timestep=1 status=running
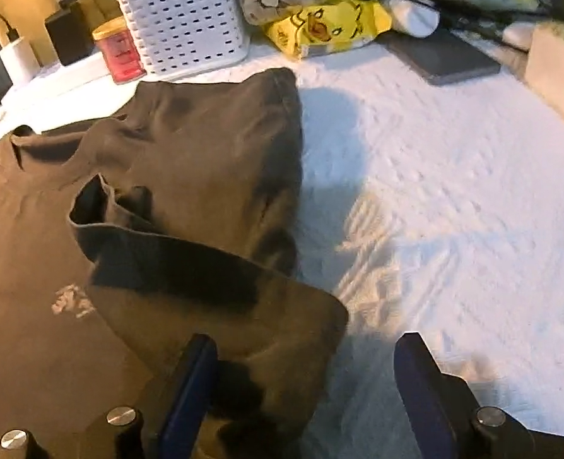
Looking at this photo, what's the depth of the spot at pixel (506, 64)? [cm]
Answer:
Its depth is about 24.1 centimeters.
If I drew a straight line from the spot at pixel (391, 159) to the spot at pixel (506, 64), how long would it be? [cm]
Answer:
approx 14.7 centimeters
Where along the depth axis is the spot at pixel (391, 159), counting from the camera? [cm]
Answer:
It's 20.1 centimeters away.
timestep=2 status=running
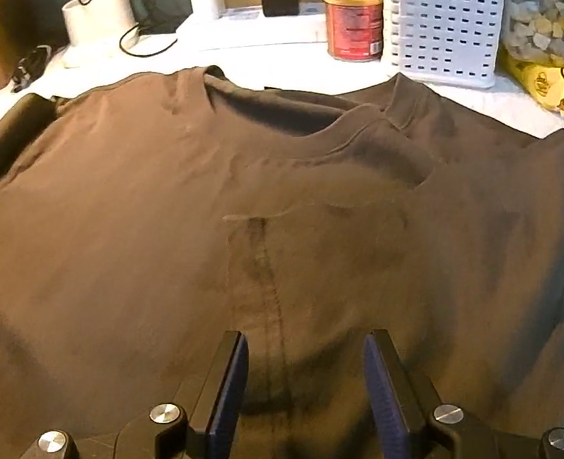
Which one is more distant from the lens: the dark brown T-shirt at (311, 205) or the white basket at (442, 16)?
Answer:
The white basket is the farther one.
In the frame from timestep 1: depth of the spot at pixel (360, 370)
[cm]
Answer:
Its depth is about 13.4 centimeters.
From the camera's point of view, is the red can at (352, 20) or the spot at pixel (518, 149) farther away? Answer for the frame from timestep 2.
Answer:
The red can at (352, 20), I'd say.
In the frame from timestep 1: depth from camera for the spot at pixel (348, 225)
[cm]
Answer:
That's 17.8 centimeters.
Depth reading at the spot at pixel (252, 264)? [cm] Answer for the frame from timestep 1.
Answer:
Close to 14.7 centimeters.
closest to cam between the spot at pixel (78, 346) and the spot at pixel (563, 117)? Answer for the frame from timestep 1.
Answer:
The spot at pixel (78, 346), it seems.
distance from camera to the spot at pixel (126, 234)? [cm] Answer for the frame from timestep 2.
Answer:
Looks like 20.6 centimeters.
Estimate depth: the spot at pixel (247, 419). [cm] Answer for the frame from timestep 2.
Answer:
13.2 centimeters from the camera.
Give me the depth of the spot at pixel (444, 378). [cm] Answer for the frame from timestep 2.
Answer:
Somewhere near 12.9 centimeters.
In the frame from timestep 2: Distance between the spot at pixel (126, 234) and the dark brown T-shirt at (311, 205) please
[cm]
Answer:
Around 10.3 centimeters, point to point.
